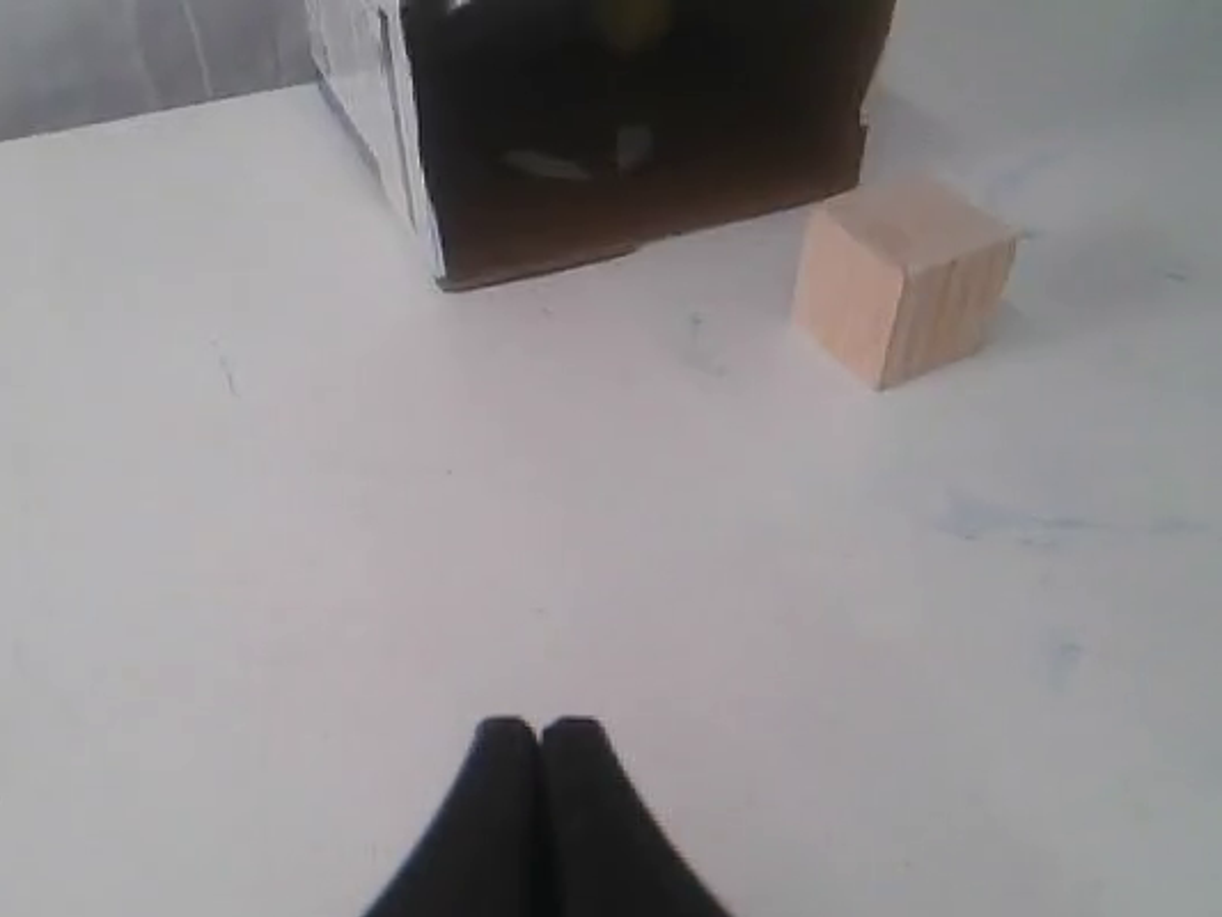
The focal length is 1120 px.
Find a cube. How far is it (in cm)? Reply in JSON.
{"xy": [902, 283], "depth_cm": 45.0}
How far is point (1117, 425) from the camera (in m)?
0.469
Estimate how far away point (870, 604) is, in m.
0.402
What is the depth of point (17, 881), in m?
0.334
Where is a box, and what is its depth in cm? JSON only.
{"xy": [480, 159], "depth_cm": 52.1}
